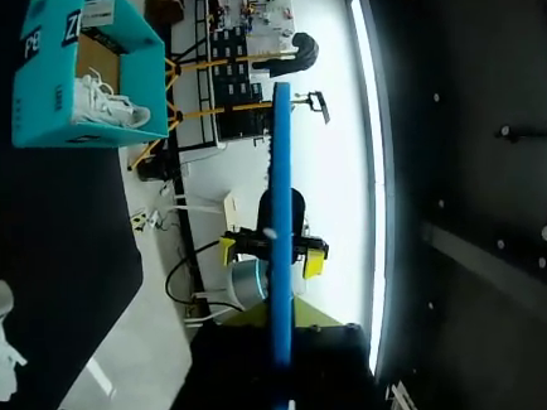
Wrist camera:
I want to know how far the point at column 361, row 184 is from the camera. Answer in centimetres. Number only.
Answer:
329
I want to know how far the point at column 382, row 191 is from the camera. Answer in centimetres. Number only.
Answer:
298
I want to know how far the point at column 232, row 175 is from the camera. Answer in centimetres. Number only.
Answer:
317
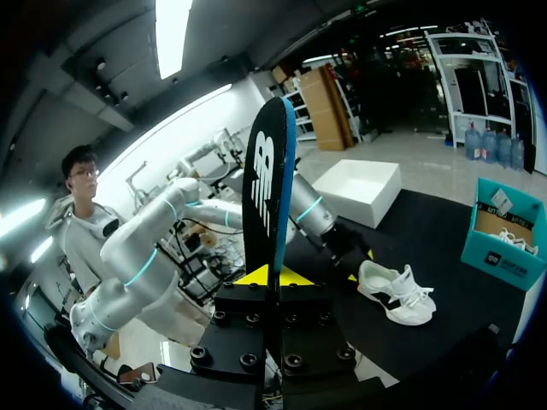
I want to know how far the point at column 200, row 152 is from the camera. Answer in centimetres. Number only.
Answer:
146
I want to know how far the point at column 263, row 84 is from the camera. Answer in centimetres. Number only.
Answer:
442
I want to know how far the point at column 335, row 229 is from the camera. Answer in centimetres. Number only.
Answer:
49
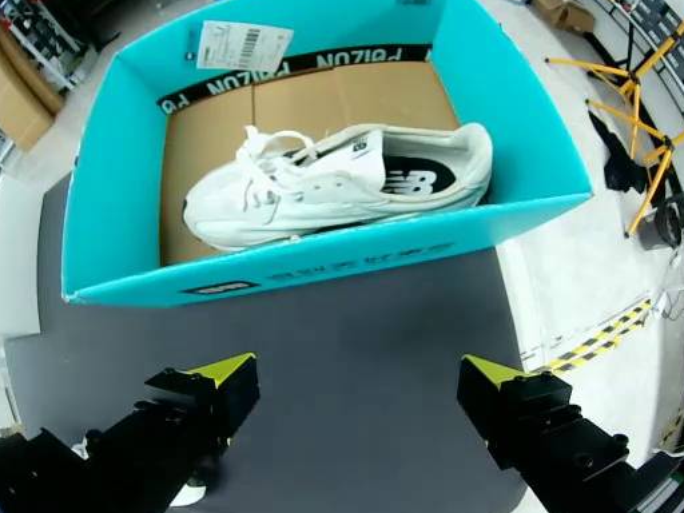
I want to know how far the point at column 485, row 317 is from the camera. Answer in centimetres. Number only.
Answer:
27
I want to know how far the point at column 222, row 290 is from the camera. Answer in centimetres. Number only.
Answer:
23
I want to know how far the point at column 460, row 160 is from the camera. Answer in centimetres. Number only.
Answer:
23
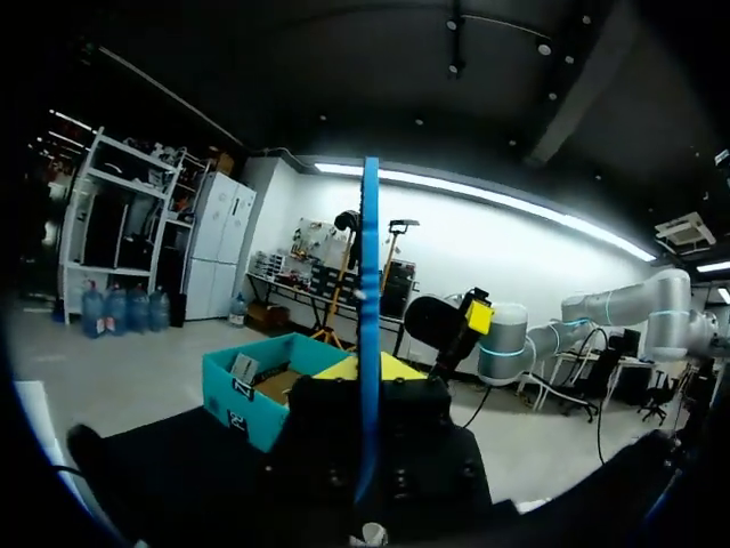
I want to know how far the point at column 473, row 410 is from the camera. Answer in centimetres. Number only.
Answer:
208
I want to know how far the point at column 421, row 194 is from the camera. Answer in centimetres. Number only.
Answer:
329
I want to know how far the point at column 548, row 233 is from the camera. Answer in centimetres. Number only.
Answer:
278
